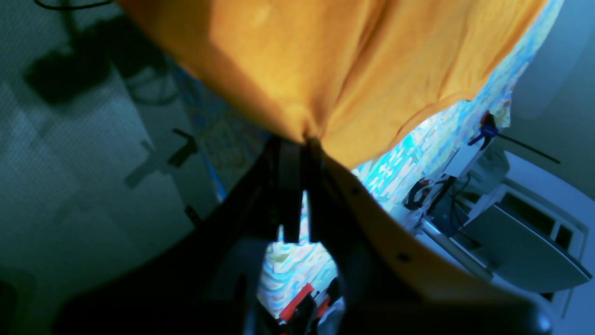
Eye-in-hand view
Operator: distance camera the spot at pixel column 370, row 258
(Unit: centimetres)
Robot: 6.2 cm
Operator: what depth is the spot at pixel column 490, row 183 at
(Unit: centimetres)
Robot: 227.1 cm
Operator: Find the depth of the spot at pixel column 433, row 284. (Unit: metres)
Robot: 0.052 m
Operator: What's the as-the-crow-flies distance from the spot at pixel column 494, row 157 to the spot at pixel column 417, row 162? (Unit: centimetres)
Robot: 235.4 cm
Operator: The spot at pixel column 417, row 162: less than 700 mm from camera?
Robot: yes
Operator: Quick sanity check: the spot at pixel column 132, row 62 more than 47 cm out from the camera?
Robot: yes
